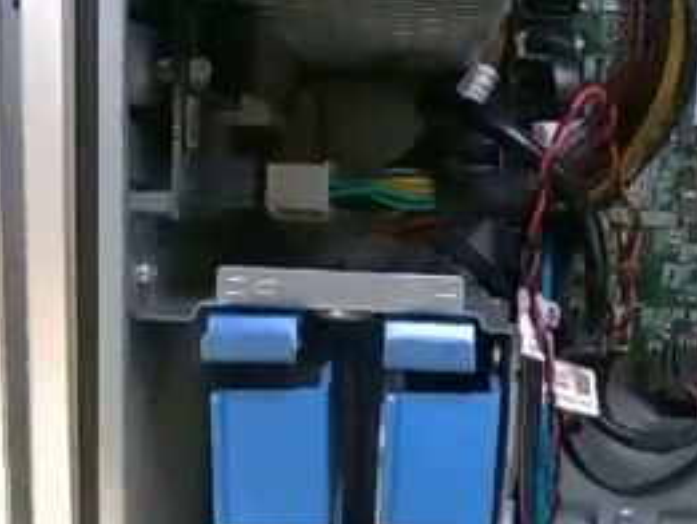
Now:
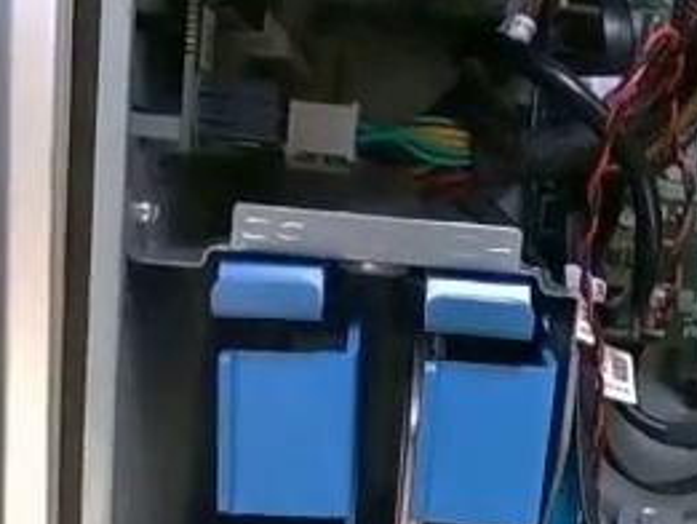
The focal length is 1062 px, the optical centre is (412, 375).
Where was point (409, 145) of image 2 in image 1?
[379, 196]
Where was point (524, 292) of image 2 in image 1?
[467, 331]
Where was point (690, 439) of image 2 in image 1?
[659, 444]
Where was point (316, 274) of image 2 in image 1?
[290, 322]
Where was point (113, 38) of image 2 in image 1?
[110, 128]
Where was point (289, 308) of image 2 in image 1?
[267, 354]
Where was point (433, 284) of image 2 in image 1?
[391, 327]
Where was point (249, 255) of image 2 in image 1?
[232, 308]
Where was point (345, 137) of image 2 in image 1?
[320, 194]
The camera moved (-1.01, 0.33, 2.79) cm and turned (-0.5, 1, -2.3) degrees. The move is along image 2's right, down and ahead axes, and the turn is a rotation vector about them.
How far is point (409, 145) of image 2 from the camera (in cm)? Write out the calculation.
In image 1: (379, 196)
Lens distortion: small
Without the rotation = (379, 196) rotated by (0.5, -1, 2.3) degrees = (368, 185)
Disparity in x = 368 − 409 = -41 px
Pixels from centre = 368 − 412 = -44 px
Depth = (focal length × move right − pixels from centre × move ahead) / disparity = (1062 × (-1.01) − (-44) × 2.79) / (-41) = (-1072.62 − (-122.76)) / (-41) = -949.86 / (-41) = 23.2 cm
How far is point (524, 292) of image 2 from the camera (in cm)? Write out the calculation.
In image 1: (467, 331)
Lens distortion: small
Without the rotation = (467, 331) rotated by (0.5, -1, 2.3) degrees = (450, 324)
Disparity in x = 450 − 524 = -74 px
Pixels from centre = 450 − 412 = 38 px
Depth = (focal length × move right − pixels from centre × move ahead) / disparity = (1062 × (-1.01) − 38 × 2.79) / (-74) = (-1072.62 − 106.02) / (-74) = -1178.64 / (-74) = 15.9 cm
